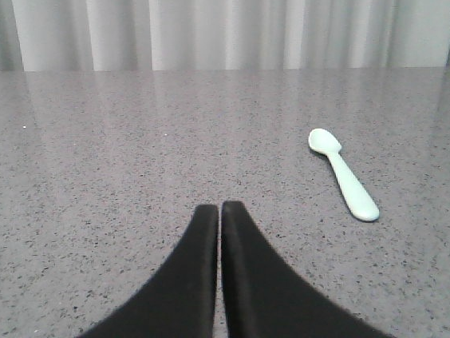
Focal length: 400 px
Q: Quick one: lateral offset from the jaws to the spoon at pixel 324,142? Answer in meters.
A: 0.121 m to the right.
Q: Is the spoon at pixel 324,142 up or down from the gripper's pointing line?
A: Down.
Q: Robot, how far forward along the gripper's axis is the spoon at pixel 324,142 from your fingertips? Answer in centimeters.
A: 28.8 cm.
